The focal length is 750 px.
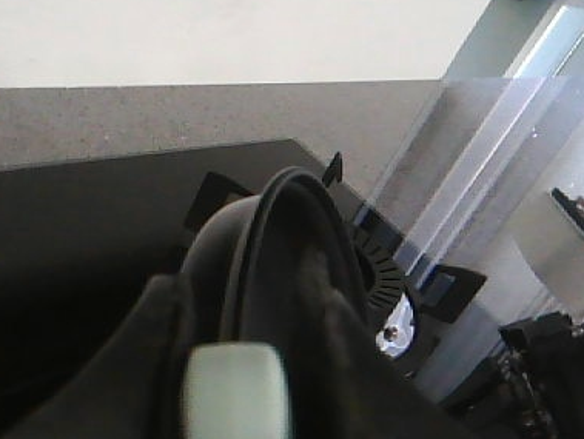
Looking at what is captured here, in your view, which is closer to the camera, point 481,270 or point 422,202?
point 481,270

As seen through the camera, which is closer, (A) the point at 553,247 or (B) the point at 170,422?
(B) the point at 170,422

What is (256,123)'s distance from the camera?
78.6 centimetres

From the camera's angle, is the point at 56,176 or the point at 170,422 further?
the point at 56,176

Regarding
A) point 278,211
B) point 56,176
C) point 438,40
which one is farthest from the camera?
point 438,40

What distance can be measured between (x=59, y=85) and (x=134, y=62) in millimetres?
76

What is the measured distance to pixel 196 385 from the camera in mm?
90

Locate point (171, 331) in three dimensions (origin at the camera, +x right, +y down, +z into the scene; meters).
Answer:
(-0.016, 0.015, 0.101)

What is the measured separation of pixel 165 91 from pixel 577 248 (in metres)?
0.532

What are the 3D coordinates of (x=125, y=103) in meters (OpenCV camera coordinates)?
(-0.155, -0.107, 0.690)

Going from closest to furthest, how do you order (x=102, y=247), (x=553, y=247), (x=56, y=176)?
(x=553, y=247), (x=102, y=247), (x=56, y=176)

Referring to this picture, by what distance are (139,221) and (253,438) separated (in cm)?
48.3

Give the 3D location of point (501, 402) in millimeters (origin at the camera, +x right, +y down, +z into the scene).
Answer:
(87, 76, 328)

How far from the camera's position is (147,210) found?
57.2cm

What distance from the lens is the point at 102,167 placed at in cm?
59.1

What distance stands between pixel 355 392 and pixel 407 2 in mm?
903

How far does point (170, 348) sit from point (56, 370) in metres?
0.334

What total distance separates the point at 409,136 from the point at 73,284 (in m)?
0.590

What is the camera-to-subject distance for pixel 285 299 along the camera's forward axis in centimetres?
19.8

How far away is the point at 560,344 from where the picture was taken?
328 millimetres

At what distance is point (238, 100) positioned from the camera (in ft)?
2.658

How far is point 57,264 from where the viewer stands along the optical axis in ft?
1.551

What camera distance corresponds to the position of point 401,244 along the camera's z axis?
2.372ft
